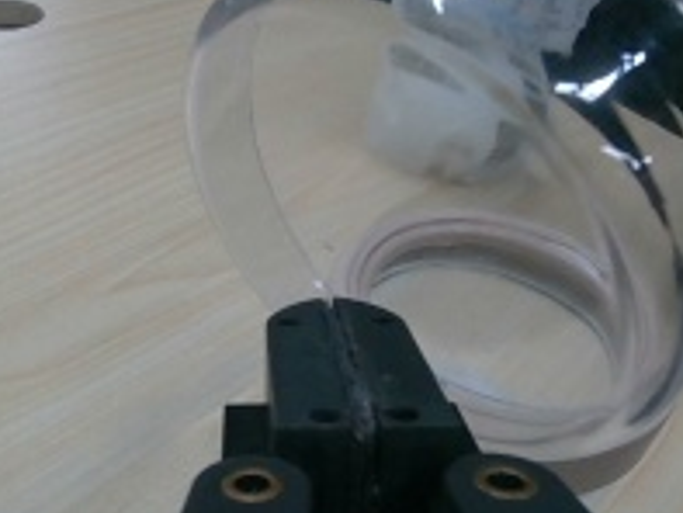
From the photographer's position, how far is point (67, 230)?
31.3 centimetres

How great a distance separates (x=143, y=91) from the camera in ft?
1.377

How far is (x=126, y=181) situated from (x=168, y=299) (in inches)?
3.31

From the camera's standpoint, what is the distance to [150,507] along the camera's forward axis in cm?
22.0

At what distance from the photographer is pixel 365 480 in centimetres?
8.1

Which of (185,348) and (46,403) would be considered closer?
(46,403)

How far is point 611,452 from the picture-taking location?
0.466 feet

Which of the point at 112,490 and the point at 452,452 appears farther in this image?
the point at 112,490

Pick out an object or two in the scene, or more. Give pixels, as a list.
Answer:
- lid (504,154)

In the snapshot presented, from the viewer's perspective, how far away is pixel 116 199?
1.103 ft

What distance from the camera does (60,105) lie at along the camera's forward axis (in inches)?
15.47

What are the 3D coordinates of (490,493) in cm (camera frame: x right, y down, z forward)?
(1.4, 2.3, 7.1)

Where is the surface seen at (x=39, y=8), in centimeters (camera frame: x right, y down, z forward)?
(-19.7, -16.1, 48.3)

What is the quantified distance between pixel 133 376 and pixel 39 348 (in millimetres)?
36

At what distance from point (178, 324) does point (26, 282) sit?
63 millimetres

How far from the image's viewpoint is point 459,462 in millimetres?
77

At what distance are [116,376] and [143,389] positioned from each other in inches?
0.46
